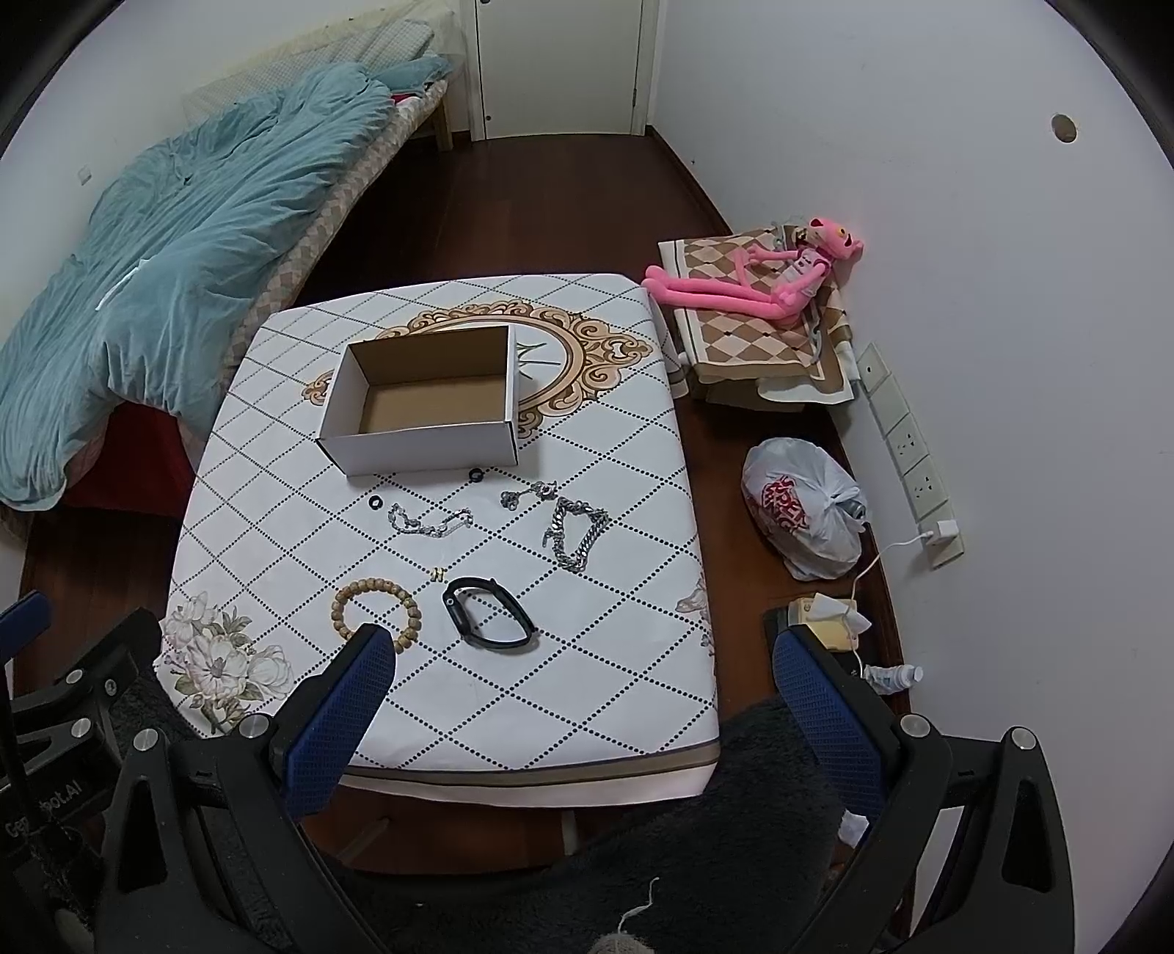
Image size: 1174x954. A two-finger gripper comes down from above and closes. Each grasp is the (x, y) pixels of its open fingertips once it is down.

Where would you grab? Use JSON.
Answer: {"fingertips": [[489, 391], [539, 390]]}

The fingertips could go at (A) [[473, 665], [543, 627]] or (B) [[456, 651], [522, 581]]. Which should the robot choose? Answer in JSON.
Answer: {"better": "B", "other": "slips"}

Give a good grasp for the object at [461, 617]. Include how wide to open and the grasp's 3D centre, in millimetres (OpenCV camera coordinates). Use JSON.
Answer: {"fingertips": [[453, 641], [524, 591]], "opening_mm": 72, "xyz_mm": [-76, 94, 351]}

